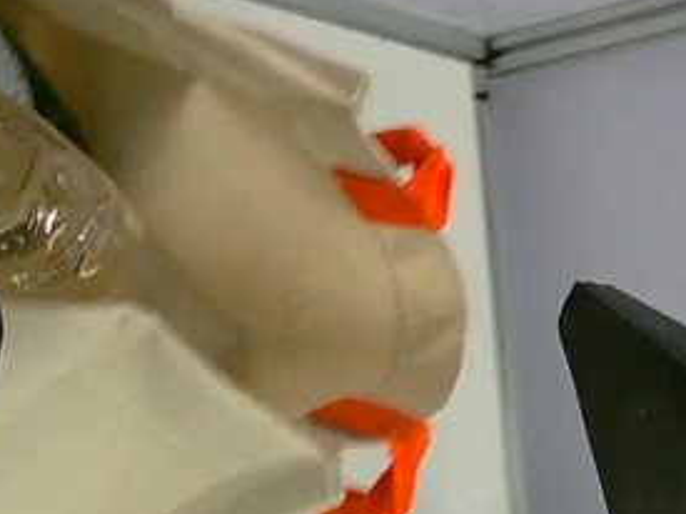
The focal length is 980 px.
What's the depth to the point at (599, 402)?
14.0 centimetres

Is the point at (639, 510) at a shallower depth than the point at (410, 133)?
yes

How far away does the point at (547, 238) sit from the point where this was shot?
84.8 centimetres

